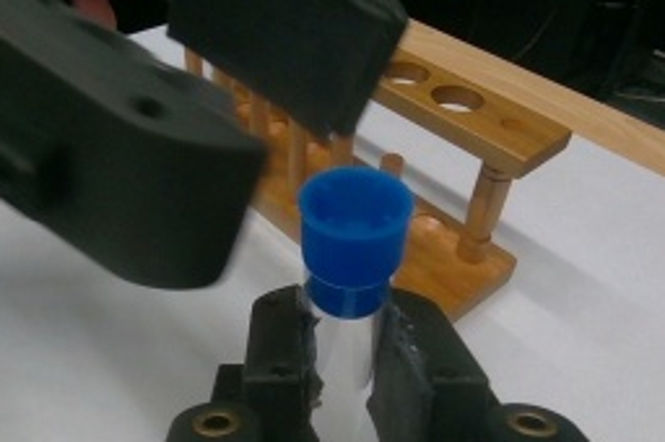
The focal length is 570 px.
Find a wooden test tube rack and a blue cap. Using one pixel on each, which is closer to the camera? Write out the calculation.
Wooden test tube rack: at (455, 269), depth ≈ 27.2 cm
Blue cap: at (357, 198), depth ≈ 6.9 cm
Compare the depths: 6.9 < 27.2
Closer to the camera: blue cap
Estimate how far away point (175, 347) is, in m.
0.26
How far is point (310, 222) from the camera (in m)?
0.07
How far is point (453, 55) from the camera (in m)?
0.51
